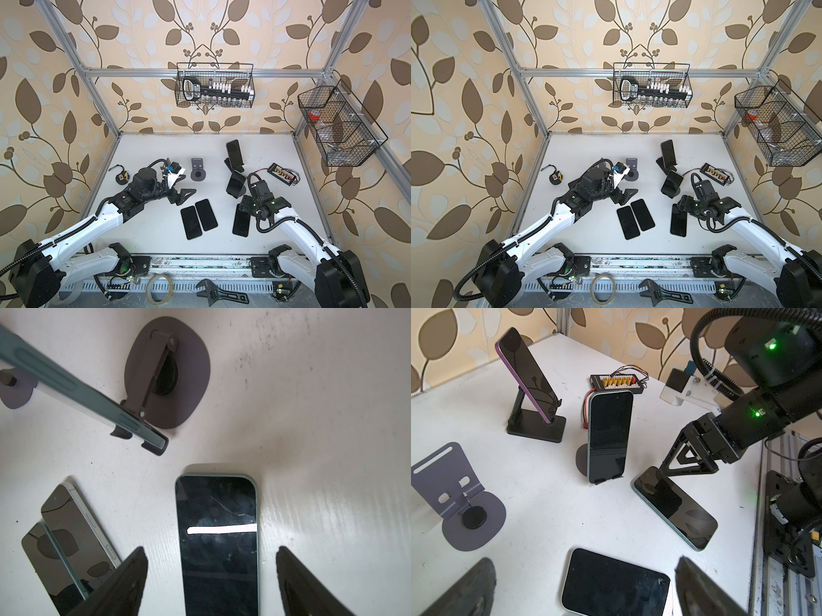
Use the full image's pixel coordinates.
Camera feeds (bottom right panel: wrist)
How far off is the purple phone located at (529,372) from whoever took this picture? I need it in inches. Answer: 12.6 in
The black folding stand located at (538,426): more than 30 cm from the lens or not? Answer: yes
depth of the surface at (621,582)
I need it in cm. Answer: 28.6 cm
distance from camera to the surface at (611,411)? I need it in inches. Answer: 11.9 in
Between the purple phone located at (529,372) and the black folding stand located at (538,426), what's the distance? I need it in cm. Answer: 11.6 cm
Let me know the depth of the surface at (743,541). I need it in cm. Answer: 38.6 cm
